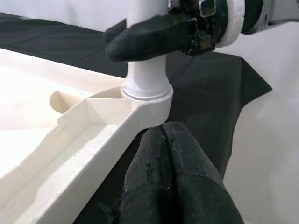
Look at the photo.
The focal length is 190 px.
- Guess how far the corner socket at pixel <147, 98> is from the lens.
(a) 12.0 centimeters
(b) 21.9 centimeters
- b
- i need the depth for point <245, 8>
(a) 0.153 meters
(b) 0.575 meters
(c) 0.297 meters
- a
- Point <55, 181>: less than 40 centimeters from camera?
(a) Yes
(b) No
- a
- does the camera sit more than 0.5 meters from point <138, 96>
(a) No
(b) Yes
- a
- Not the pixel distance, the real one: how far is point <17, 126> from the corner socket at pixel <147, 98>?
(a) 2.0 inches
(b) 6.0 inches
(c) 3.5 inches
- b
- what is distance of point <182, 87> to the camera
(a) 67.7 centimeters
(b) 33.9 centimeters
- b
